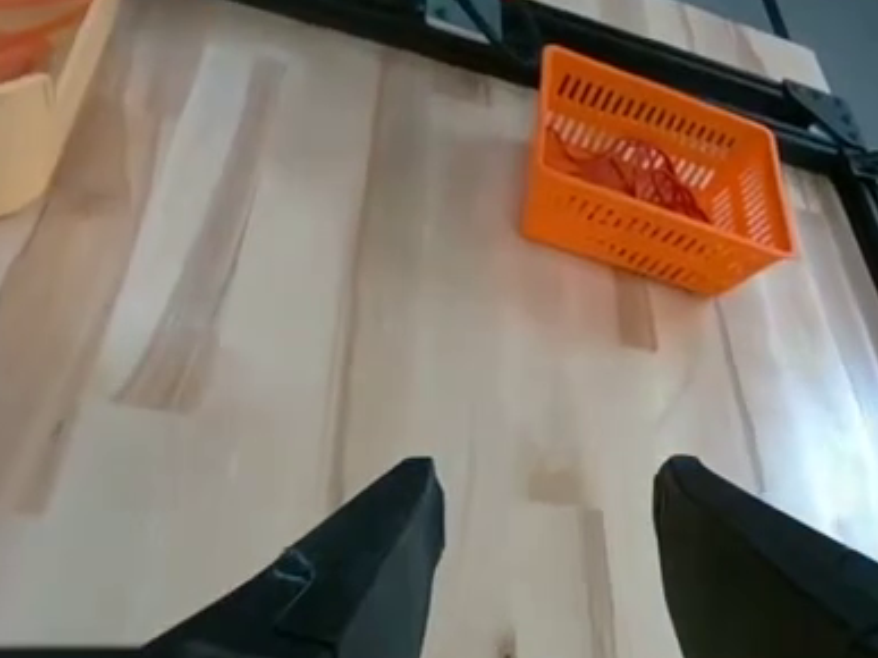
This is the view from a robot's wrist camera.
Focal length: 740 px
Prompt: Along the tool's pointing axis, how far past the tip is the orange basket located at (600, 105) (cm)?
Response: Approx. 37.8 cm.

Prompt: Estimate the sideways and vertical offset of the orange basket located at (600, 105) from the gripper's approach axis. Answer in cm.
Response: Right: 5.6 cm; up: 5.0 cm.

